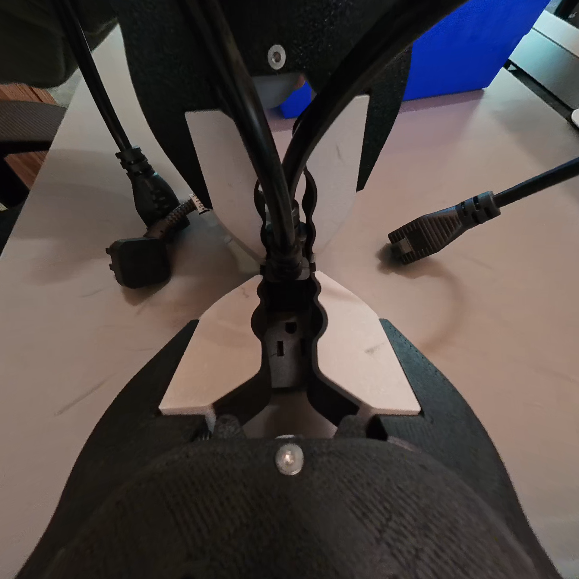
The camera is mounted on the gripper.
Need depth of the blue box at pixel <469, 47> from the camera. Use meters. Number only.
0.258
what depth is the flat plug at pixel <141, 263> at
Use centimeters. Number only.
17.2
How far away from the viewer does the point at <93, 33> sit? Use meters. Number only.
0.129
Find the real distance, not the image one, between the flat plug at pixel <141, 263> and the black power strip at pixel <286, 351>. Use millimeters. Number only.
121
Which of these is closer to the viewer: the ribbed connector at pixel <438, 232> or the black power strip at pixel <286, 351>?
black power strip
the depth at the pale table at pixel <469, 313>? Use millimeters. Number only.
174
